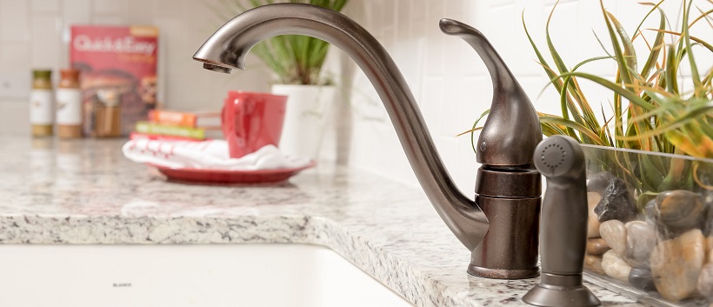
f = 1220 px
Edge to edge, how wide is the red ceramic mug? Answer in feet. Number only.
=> 0.3
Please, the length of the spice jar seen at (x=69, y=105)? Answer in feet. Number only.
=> 0.4
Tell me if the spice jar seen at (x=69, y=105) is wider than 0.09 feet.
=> yes
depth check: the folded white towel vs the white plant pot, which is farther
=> white plant pot
